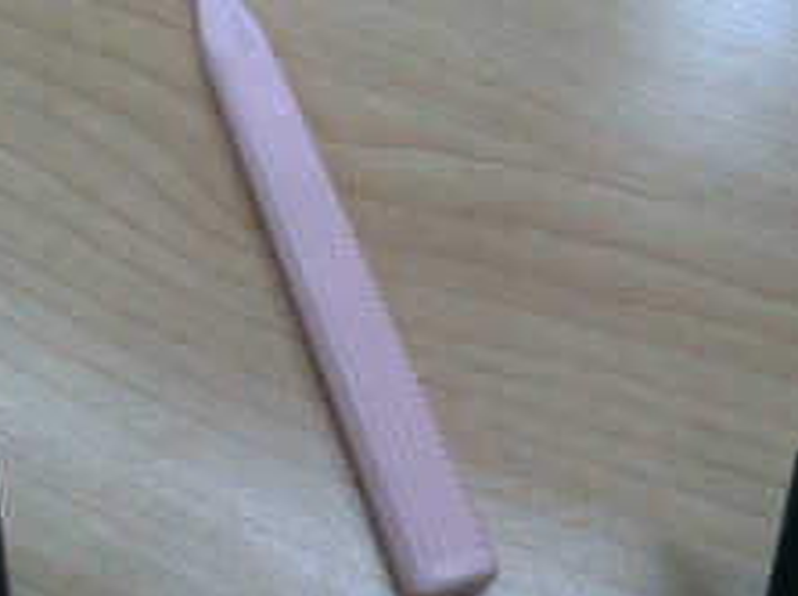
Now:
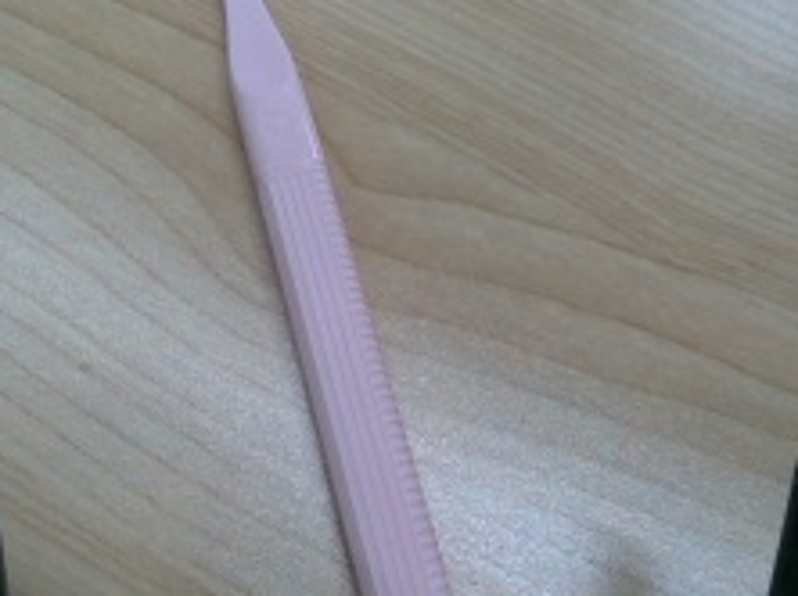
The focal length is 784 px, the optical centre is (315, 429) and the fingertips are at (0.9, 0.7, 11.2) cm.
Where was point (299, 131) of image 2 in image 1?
[274, 86]
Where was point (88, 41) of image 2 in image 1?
[59, 31]
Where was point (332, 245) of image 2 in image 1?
[315, 182]
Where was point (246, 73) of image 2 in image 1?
[218, 40]
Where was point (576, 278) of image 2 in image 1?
[555, 209]
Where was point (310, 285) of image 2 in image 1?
[297, 217]
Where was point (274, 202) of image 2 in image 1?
[254, 147]
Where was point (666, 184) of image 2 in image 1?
[632, 129]
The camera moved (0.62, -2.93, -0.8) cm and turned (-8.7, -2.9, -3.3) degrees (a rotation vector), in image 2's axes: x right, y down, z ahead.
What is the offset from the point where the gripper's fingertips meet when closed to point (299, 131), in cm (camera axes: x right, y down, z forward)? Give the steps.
Match in image 1: (274, 86)
Lens distortion: small
Corrected for the turn = (274, 86) rotated by (8.7, 2.9, 3.3) degrees = (337, -68)
Parallax in y = -68 - 131 = -199 px
Pixels from centre = -68 - 429 = -497 px
Depth = (focal length · move down - pixels from centre · move ahead) / parallax = (784 · (-2.93) - (-497) · (-0.8)) / (-199) = (-2297.12 - 397.6) / (-199) = -2694.72 / (-199) = 13.5 cm
Right of the camera = (x - centre x) · depth / focal length = (299 - 315) · 13.5 / 784 = -0.3 cm
Down from the camera = (y - centre y) · depth / focal length = (131 - 429) · 13.5 / 784 = -5.1 cm
Offset = (right, down, depth) - fingertips = (-0.3, -5.1, 13.5) - (0.9, 0.7, 11.2) = (-1.2, -5.8, 2.3) cm
Between the fingers? no
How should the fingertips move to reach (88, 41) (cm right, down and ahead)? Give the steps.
Match in image 1: (59, 31)
Lens distortion: small
Corrected for the turn = (59, 31) rotated by (8.7, 2.9, 3.3) degrees = (108, -140)
Parallax in y = -140 - 41 = -181 px
Pixels from centre = -140 - 429 = -569 px
Depth = (focal length · move down - pixels from centre · move ahead) / parallax = (784 · (-2.93) - (-569) · (-0.8)) / (-181) = (-2297.12 - 455.2) / (-181) = -2752.32 / (-181) = 15.2 cm
Right of the camera = (x - centre x) · depth / focal length = (88 - 315) · 15.2 / 784 = -4.4 cm
Down from the camera = (y - centre y) · depth / focal length = (41 - 429) · 15.2 / 784 = -7.5 cm
Offset = (right, down, depth) - fingertips = (-4.4, -7.5, 15.2) - (0.9, 0.7, 11.2) = (-5.3, -8.2, 4.0) cm
Between the fingers? no
